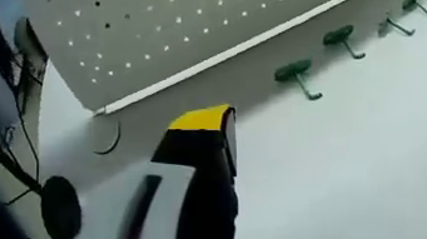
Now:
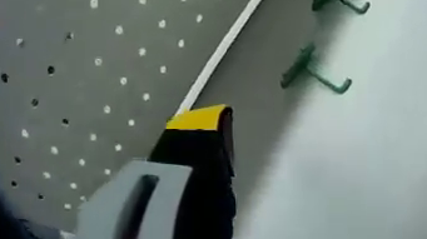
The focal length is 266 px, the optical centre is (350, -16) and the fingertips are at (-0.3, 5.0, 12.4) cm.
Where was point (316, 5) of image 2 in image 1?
[326, 41]
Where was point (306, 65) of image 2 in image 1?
[296, 73]
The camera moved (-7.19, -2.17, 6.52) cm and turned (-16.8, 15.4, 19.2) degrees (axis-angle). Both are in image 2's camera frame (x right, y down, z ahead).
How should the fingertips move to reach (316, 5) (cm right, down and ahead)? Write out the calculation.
Match in image 1: (326, 41)
Lens distortion: small
With the camera's turn undone = (326, 41) rotated by (16.8, -15.4, -19.2) degrees = (261, -19)
Parallax in x = 261 - 316 = -55 px
Pixels from centre = 261 - 350 = -89 px
Depth = (focal length * move right - pixels from centre * move ahead) / parallax = (266 * (-7.19) - (-89) * 6.52) / (-55) = (-1912.54 - (-580.28)) / (-55) = -1332.26 / (-55) = 24.2 cm
Right of the camera = (x - centre x) * depth / focal length = (316 - 350) * 24.2 / 266 = -3.1 cm
Down from the camera = (y - centre y) * depth / focal length = (5 - (-16)) * 24.2 / 266 = 1.9 cm
Offset = (right, down, depth) - fingertips = (-3.1, 1.9, 24.2) - (-0.3, 5.0, 12.4) = (-2.8, -3.1, 11.8) cm
If I closed now, would that point be between the fingertips? no
